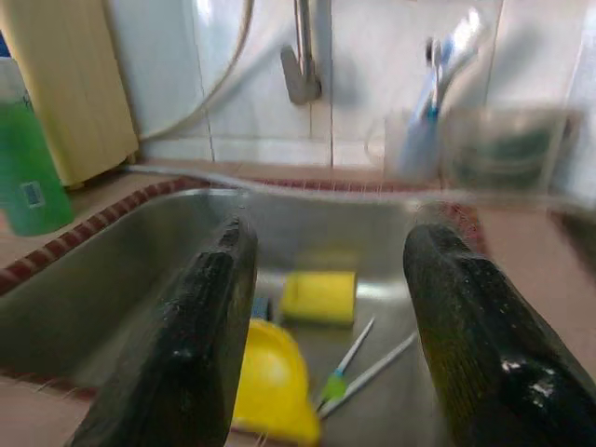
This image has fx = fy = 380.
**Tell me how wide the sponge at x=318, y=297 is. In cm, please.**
9.1

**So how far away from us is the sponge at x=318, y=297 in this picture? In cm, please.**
47.9

